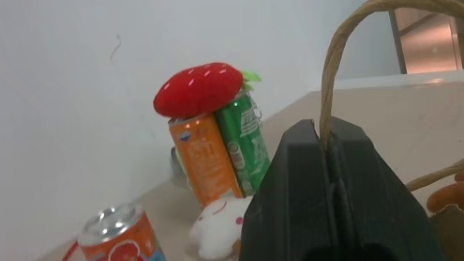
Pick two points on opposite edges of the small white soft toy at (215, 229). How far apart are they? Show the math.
Physical size ≈ 6.8 cm
Opposite edges: (207, 259), (225, 198)
Apparent size = √((225 − 207)² + (259 − 198)²) = 64 px
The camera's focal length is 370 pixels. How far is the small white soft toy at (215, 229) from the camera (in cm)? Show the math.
Distance from the camera = focal length × physical size ÷ apparent size = 370 × 6.8 ÷ 64 = 39.3 cm
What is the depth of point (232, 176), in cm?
45.9
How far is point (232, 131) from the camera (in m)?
0.467
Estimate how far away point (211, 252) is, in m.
0.372
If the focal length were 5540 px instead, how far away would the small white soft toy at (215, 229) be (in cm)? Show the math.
Distance from the camera = focal length × physical size ÷ apparent size = 5540 × 6.8 ÷ 64 = 588.6 cm
